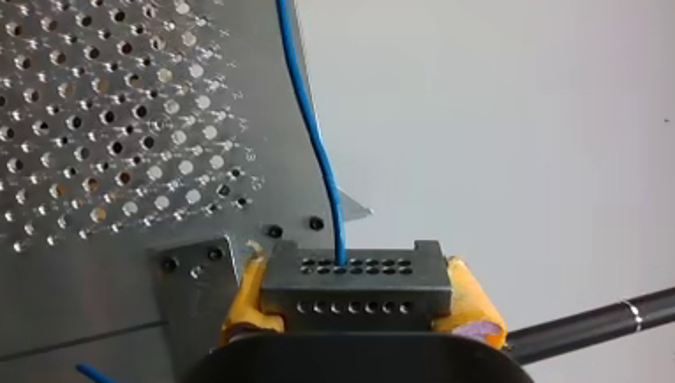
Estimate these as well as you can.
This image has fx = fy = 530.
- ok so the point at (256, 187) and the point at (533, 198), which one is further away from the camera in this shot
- the point at (533, 198)
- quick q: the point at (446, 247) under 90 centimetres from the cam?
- yes
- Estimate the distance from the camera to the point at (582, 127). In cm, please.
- 42.5 centimetres
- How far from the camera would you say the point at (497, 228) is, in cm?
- 42.3 centimetres
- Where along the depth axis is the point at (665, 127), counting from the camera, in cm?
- 43.9 centimetres
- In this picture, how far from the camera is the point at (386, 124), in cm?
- 39.2 centimetres
